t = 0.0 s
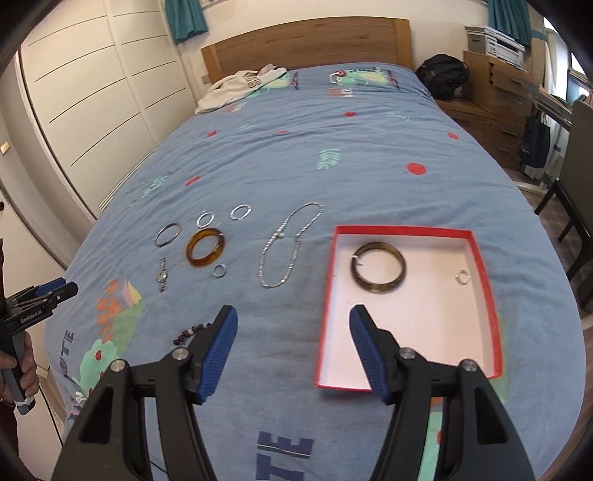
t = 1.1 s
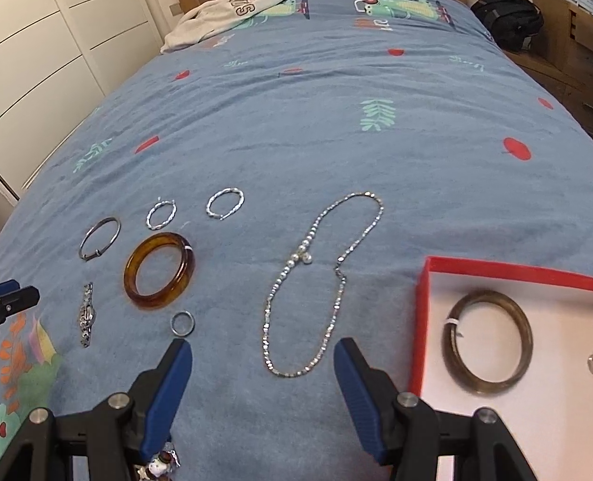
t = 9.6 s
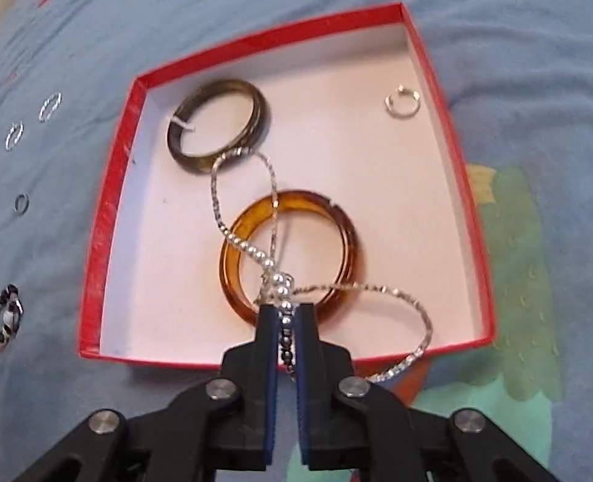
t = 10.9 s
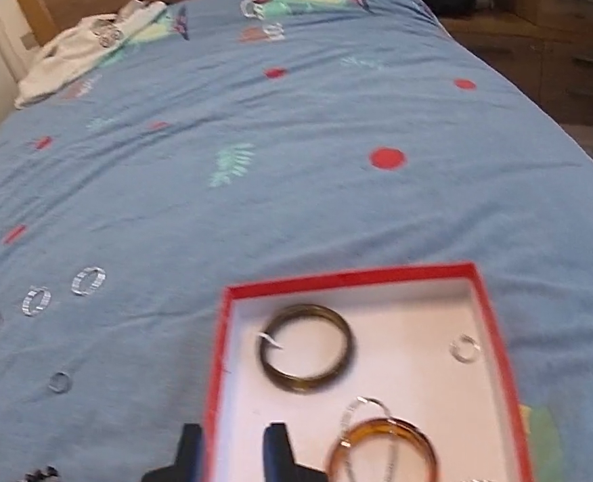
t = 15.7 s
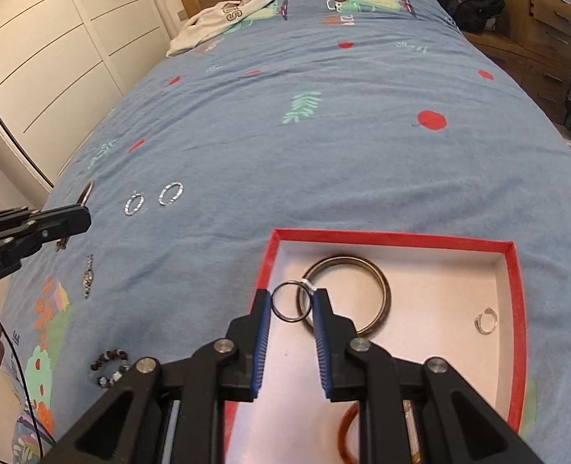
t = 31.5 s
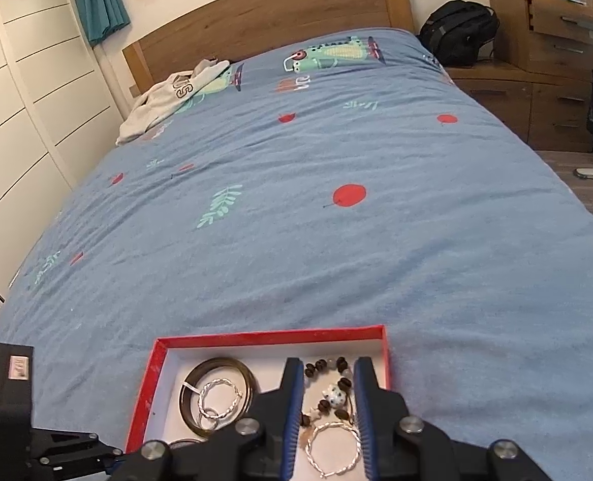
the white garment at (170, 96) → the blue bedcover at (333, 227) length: 1.238m
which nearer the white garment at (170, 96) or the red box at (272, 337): The red box
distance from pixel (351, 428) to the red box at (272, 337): 0.090m
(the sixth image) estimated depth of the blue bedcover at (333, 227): 0.353m
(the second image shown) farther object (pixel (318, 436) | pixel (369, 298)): Pixel (369, 298)
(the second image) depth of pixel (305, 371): 0.173m
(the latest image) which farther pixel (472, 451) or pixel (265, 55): Pixel (265, 55)
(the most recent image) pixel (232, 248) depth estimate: 0.381m
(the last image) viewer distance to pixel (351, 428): 0.185m
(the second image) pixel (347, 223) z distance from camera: 0.246m
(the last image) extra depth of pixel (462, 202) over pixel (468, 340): 0.125m
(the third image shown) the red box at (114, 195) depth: 0.222m
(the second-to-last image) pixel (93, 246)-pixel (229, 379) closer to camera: Pixel (229, 379)
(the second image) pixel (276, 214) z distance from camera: 0.263m
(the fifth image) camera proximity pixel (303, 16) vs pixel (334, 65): Pixel (334, 65)
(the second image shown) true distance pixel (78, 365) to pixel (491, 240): 0.398m
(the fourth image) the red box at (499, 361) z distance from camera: 0.253m
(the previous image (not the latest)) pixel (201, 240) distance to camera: 0.268m
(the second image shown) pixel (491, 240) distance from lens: 0.214m
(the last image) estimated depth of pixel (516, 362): 0.171m
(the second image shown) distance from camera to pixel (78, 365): 0.200m
